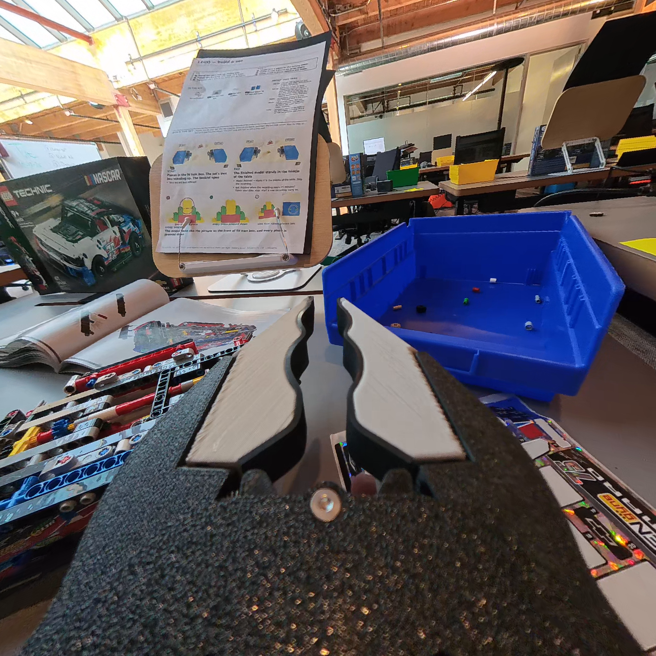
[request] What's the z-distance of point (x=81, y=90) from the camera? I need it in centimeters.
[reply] The depth is 498.1 cm.
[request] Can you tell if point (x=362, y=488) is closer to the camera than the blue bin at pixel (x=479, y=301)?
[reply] yep
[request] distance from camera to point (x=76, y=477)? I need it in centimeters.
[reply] Estimated at 13.6 cm.
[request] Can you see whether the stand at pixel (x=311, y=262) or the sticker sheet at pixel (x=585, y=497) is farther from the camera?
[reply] That would be the stand.
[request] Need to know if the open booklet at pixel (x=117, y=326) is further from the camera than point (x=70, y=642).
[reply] yep
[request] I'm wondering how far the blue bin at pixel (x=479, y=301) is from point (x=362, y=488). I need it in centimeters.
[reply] It's about 31.4 cm.
